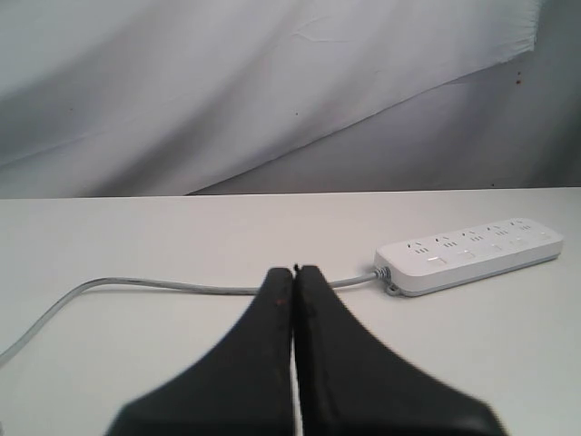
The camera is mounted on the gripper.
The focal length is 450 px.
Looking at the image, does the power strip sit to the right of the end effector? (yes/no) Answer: yes
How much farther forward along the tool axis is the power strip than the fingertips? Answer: 35.8 cm
